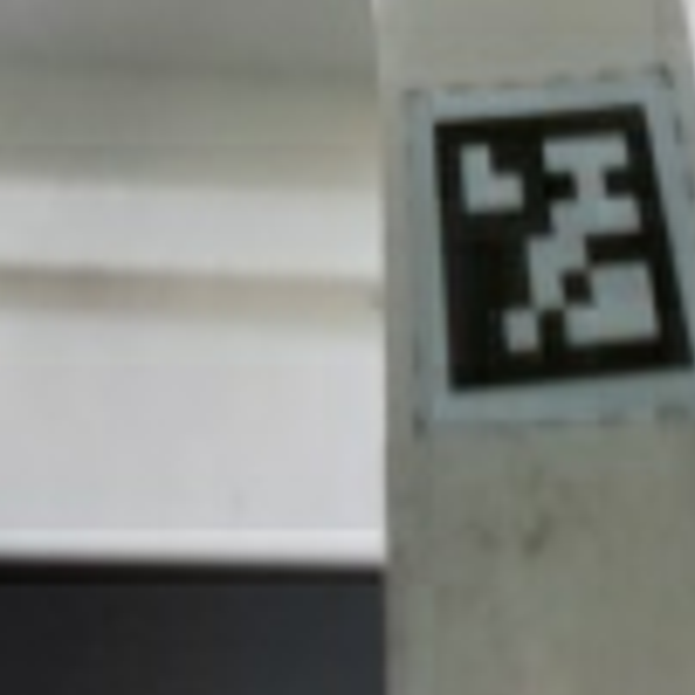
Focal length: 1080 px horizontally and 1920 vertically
<question>For this image, is the spot at (629, 79) less than 6 cm away from the camera?</question>
<answer>No</answer>
<question>Kindly provide the distance between the spot at (436, 58) and the spot at (37, 498). Measure in centimeters. A rough figure will do.</question>
<answer>Roughly 7 cm</answer>
<question>From the camera, how far is the spot at (37, 498) (centimeters)? A rough figure will do.</question>
<answer>Roughly 15 cm</answer>
<question>What's the camera's distance to the spot at (340, 72) (centimeters)? A rough figure will do.</question>
<answer>Roughly 16 cm</answer>
<question>Camera distance of the spot at (134, 58) (centimeters)? A rough figure will do.</question>
<answer>Roughly 16 cm</answer>
